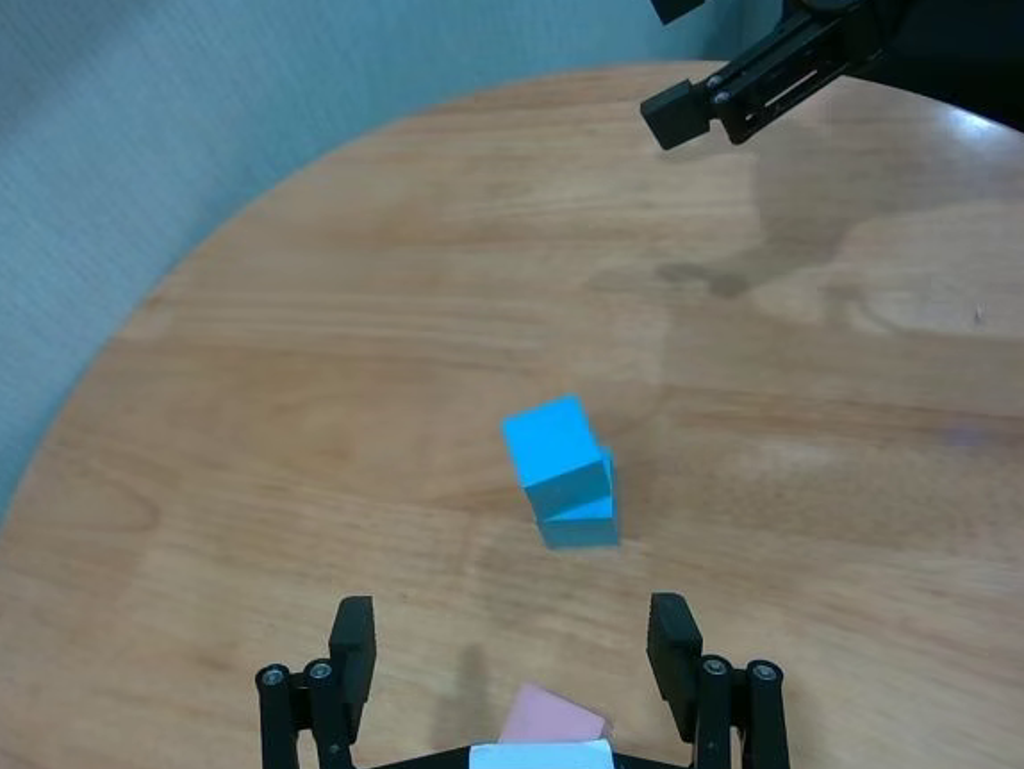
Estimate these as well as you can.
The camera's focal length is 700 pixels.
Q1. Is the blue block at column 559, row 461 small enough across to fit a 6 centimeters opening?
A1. yes

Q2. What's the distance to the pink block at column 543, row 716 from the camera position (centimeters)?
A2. 23.6

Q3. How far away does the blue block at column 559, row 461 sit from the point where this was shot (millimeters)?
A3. 249

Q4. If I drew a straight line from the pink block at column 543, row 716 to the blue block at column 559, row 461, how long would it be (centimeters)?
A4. 8.7

